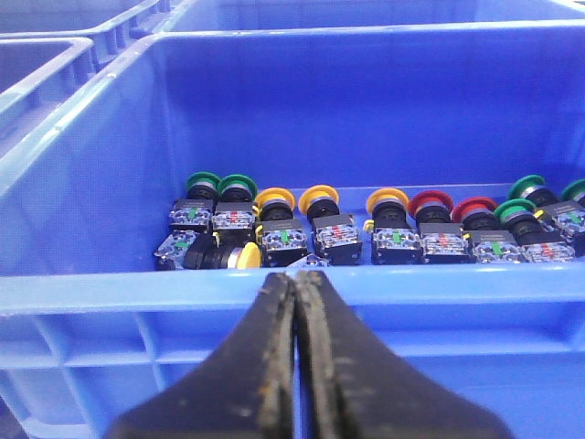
estimated depth of the surface at (143, 151) (millimeters) = 339
closer one (the surface at (324, 163), the surface at (95, 208)) = surface at (95, 208)
farther of the surface at (167, 179) and the surface at (75, 307) = surface at (167, 179)
farther from viewpoint the surface at (112, 260) vs the surface at (258, 370) = surface at (112, 260)
straight-line distance the surface at (258, 370) to the surface at (324, 163) (millimeters) = 389
